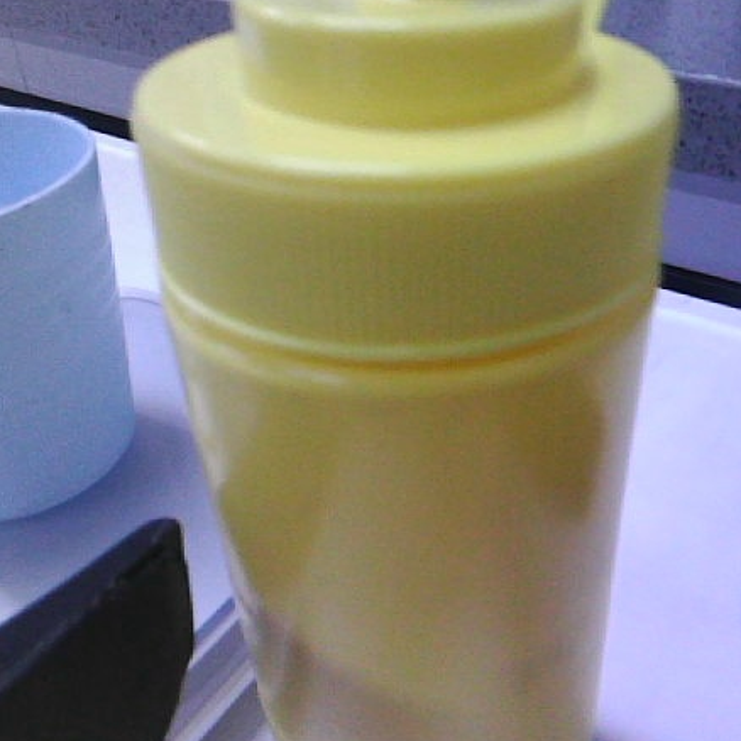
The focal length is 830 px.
If someone wrongly assumed the cup and the bottle located at (408, 171) were equally far from the camera, would they underestimate or overestimate how big the bottle located at (408, 171) is compared with the cup?
a: overestimate b: underestimate
-> a
After rotating this photo by 180 degrees, is the cup to the right or left of the bottle located at (408, 171)?
a: right b: left
-> a
Suppose someone nudged the cup closer to the gripper. In the camera's view, would it shift left or right?
a: left b: right
-> b
First claim: the cup is not nearer the camera than the bottle located at (408, 171). Second claim: the bottle located at (408, 171) is not nearer the camera than the cup. Which is mistaken, the first claim or the second claim?
a: the first claim b: the second claim
-> b
